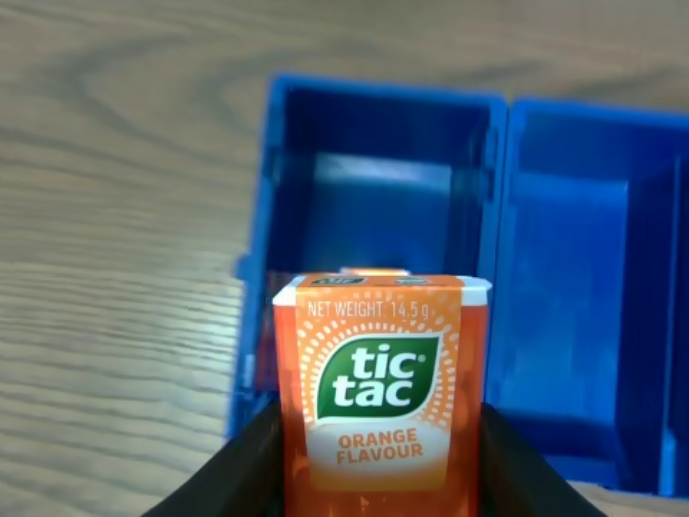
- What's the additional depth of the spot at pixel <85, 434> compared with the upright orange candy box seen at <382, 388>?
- 18.8 cm
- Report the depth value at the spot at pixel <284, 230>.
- 21.2 cm
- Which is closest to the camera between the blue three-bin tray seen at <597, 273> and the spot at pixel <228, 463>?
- The spot at pixel <228, 463>
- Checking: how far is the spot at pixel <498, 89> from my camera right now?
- 26.9 cm
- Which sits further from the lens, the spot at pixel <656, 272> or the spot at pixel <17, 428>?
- The spot at pixel <17, 428>
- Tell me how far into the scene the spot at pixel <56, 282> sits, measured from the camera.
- 27.7 cm
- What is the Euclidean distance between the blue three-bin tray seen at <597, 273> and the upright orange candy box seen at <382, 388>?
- 21.8 cm
